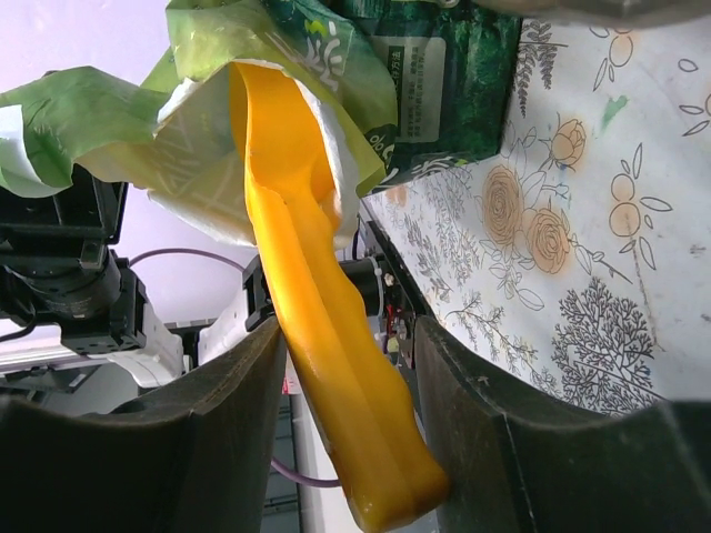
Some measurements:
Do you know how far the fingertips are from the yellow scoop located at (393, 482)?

6.1 cm

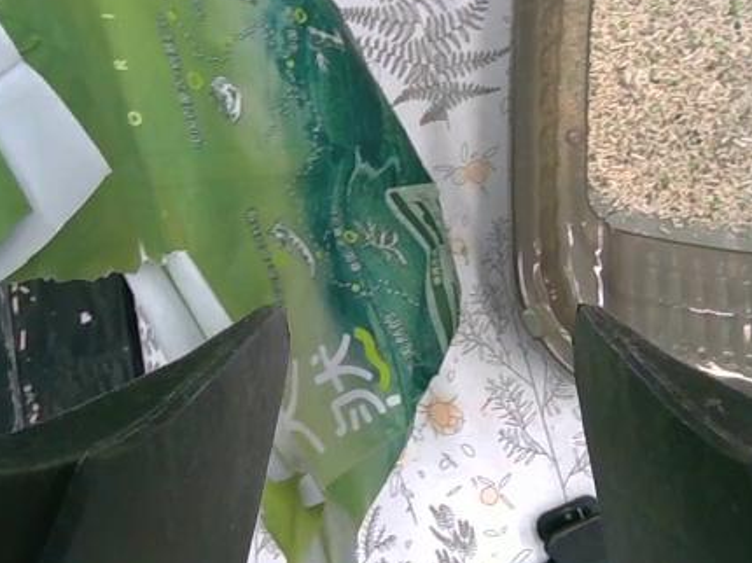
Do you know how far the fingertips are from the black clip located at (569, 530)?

24.3 cm

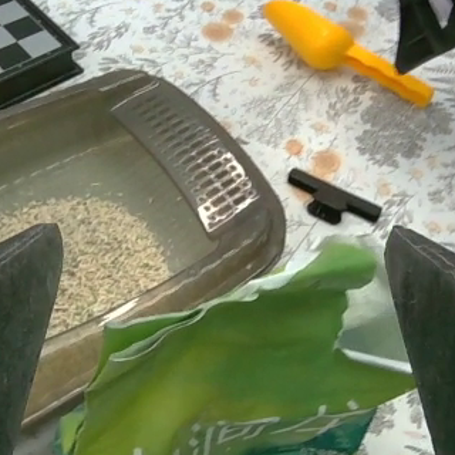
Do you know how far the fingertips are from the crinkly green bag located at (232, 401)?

12.2 cm

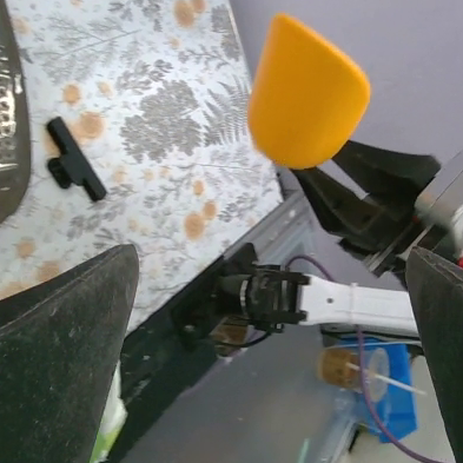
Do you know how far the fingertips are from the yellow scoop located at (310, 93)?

8.7 cm

